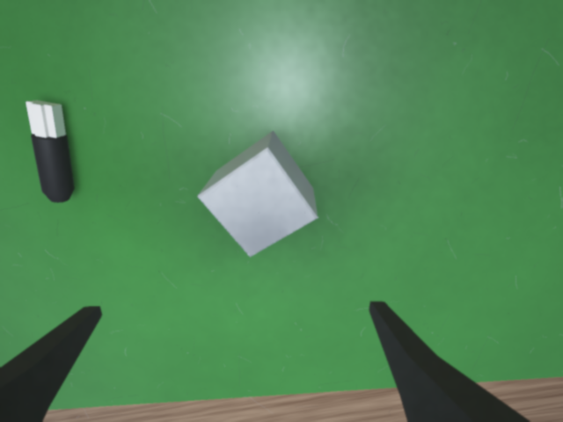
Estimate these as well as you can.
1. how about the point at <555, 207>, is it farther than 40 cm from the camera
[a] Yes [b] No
b
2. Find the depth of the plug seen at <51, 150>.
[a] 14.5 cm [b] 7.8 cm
a
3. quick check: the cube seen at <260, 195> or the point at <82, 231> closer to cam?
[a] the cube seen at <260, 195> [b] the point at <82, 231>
a
